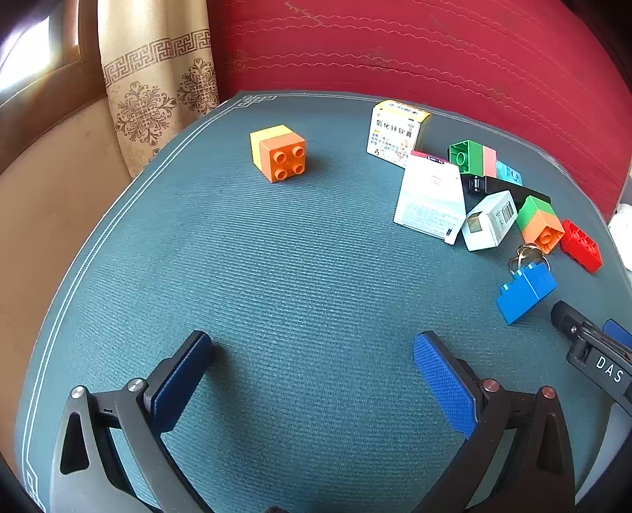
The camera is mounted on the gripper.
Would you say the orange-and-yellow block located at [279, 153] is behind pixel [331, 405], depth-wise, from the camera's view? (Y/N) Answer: Y.
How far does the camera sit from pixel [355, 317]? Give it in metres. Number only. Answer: 0.120
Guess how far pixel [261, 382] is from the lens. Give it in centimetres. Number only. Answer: 10.1
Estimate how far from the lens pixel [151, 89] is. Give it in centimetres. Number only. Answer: 28.3
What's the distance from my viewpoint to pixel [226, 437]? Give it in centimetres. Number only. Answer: 8.4
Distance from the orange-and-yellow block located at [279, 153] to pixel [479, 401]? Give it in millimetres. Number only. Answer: 184
